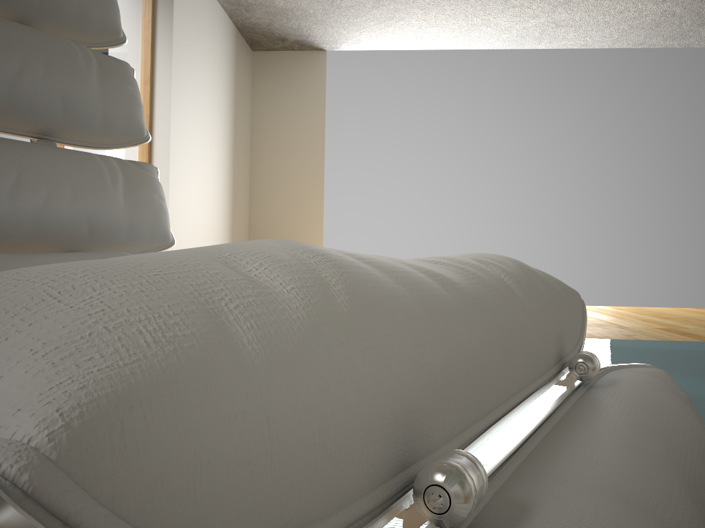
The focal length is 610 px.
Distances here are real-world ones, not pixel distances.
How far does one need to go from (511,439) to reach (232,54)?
15.5 ft

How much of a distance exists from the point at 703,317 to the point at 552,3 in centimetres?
270

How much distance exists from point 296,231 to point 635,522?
5.79 meters

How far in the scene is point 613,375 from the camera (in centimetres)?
49

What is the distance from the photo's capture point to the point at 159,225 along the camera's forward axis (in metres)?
0.80

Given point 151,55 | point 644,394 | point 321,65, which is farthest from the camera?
point 321,65

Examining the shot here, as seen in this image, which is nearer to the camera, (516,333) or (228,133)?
(516,333)

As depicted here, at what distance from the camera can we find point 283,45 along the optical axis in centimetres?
588

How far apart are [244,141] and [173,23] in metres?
1.91

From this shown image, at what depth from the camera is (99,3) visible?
33.2 inches

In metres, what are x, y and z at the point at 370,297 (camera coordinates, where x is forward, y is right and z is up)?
(0.22, 0.01, -0.02)

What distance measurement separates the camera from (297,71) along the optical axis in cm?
601

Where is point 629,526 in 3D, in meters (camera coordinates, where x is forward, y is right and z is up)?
(0.22, 0.10, -0.10)

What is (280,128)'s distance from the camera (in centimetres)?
601

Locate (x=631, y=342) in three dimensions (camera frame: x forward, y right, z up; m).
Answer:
(3.09, 1.41, -0.49)

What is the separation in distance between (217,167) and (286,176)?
45.2 inches

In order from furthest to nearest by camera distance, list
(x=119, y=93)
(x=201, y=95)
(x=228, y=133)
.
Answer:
(x=228, y=133) → (x=201, y=95) → (x=119, y=93)

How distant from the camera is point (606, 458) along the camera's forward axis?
0.28 meters

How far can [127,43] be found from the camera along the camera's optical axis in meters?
3.63

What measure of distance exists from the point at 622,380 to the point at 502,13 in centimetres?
509

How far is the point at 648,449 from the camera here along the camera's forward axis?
1.03 ft

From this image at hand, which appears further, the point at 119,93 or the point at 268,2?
the point at 268,2
